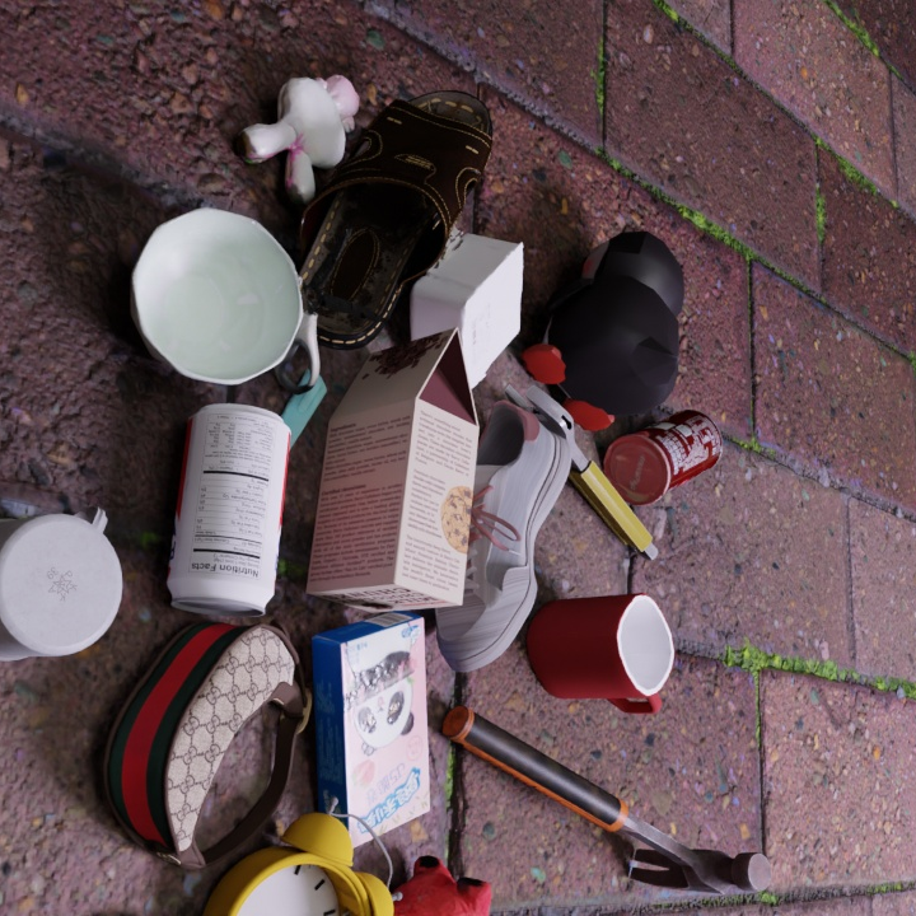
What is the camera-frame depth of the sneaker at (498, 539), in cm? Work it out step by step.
Edges: (536, 414), (466, 673)
Physical size parallel to the image plane ~ 21.6 cm
Size in the image = sqrt((536 - 466)**2 + (673 - 414)**2) = 268 px
Focal length ~ 1170 px
Distance = focal length * physical size / size in the image = 1170 * 21.6 / 268 = 94.3 cm
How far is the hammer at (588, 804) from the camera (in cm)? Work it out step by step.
Edges: (441, 731), (762, 891)
Physical size parallel to the image plane ~ 30.6 cm
Size in the image = sqrt((762 - 441)**2 + (891 - 731)**2) = 359 px
Distance = focal length * physical size / size in the image = 1170 * 30.6 / 359 = 99.7 cm
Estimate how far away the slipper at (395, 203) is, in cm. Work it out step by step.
Edges: (485, 105), (316, 333)
Physical size parallel to the image plane ~ 21.7 cm
Size in the image = sqrt((485 - 316)**2 + (333 - 105)**2) = 284 px
Distance = focal length * physical size / size in the image = 1170 * 21.7 / 284 = 89.4 cm
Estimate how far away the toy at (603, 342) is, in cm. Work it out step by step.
Edges: (603, 243), (603, 429)
Physical size parallel to the image plane ~ 17.6 cm
Size in the image = 429 - 243 = 186 px
Distance = focal length * physical size / size in the image = 1170 * 17.6 / 186 = 110.7 cm
